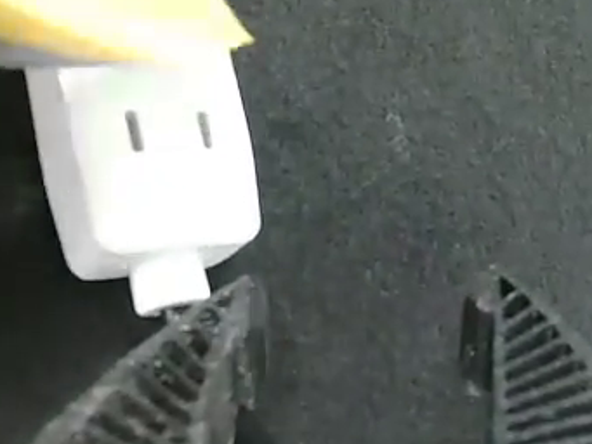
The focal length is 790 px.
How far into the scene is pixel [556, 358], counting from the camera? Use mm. ~104 millimeters
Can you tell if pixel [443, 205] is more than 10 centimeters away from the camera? yes
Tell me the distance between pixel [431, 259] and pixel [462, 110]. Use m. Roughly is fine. ~0.04 meters
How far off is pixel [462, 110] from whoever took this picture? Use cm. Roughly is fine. ~19 centimeters
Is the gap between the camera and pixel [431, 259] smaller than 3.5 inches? no
